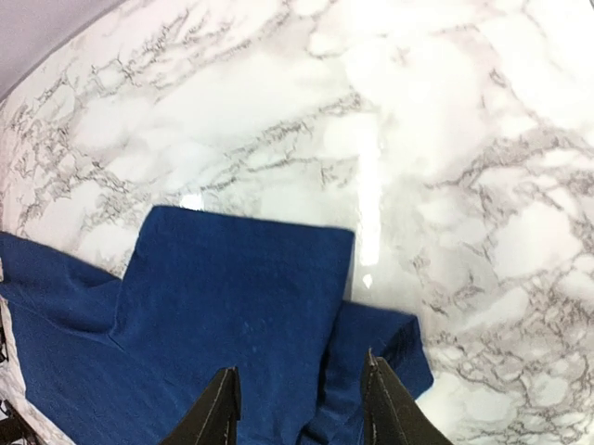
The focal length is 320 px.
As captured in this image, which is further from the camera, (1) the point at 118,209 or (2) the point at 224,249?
(1) the point at 118,209

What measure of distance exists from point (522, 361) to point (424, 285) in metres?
0.082

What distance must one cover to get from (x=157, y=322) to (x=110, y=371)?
0.431 feet

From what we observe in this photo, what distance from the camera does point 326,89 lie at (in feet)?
0.612

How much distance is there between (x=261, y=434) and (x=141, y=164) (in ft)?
0.748

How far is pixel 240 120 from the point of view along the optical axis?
0.210m

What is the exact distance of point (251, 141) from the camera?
207 mm

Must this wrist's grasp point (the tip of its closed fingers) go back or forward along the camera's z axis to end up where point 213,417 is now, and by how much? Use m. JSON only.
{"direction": "back", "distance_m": 0.027}

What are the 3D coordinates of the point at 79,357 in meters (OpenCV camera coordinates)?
(-0.250, 0.163, 0.300)

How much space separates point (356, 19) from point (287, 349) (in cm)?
21.0

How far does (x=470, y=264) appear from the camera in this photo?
0.512 ft

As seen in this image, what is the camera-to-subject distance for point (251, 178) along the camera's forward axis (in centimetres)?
20.7

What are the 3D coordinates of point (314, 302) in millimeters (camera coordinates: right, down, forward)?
(14, 45, 172)

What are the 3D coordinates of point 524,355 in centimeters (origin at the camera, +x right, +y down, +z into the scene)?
(13.8, 7.9, 14.1)

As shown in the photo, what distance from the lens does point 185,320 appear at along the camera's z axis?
0.209 meters

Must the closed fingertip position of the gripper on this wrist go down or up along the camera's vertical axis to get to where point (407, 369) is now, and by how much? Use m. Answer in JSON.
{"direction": "down", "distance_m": 0.031}

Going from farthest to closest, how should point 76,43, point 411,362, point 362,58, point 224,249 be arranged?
1. point 76,43
2. point 224,249
3. point 362,58
4. point 411,362

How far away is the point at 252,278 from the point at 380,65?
152 mm

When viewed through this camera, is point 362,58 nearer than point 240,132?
Yes

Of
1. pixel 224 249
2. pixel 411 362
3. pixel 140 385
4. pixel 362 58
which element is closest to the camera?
pixel 411 362

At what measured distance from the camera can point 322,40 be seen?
0.612 ft

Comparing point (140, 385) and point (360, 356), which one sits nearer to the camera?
point (360, 356)

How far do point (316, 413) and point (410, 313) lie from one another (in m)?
0.085

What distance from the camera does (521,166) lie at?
0.471 ft

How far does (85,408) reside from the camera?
308 mm

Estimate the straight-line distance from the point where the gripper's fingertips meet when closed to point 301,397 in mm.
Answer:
93

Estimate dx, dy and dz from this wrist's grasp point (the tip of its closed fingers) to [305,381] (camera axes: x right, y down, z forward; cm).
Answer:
(0.8, 4.1, 7.6)
